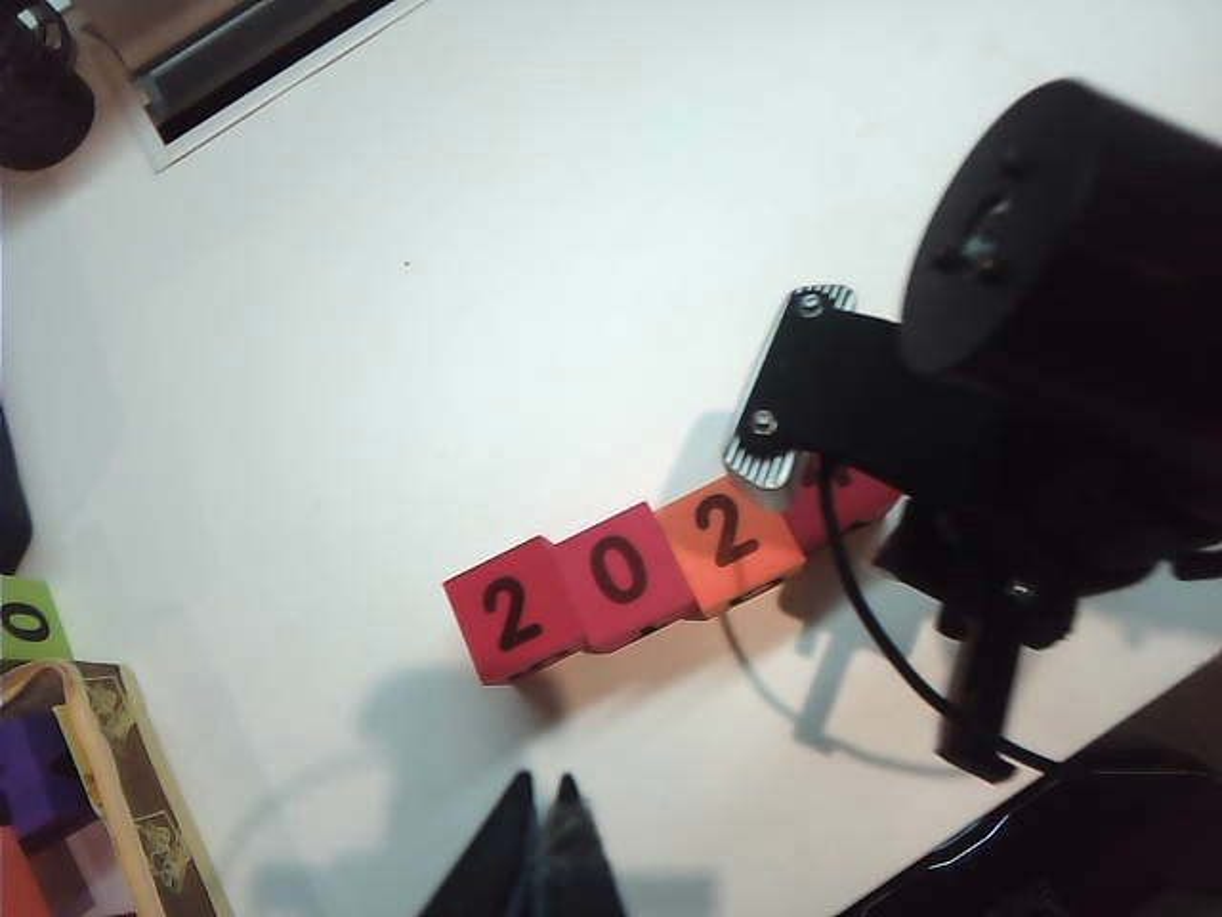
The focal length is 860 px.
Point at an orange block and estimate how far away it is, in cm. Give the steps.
Location: (736, 549)
Opposite edges: (703, 488), (757, 592)
Size in pixels = √((757 - 703)² + (592 - 488)²) = 117 px
True size ≈ 5.2 cm
Distance = focal length · true size / size in pixels = 860 · 5.2 / 117 = 38.2 cm
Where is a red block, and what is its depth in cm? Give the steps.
Location: (510, 602)
Opposite edges: (496, 559), (539, 667)
Size in pixels = √((539 - 496)² + (667 - 559)²) = 116 px
True size ≈ 5.3 cm
Distance = focal length · true size / size in pixels = 860 · 5.3 / 116 = 39.3 cm
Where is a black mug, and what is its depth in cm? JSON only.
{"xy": [44, 96], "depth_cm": 53.0}
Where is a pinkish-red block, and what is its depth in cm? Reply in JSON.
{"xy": [863, 497], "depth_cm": 38.3}
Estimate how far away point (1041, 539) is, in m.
0.24
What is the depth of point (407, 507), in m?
0.47
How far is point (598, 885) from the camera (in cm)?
7.9
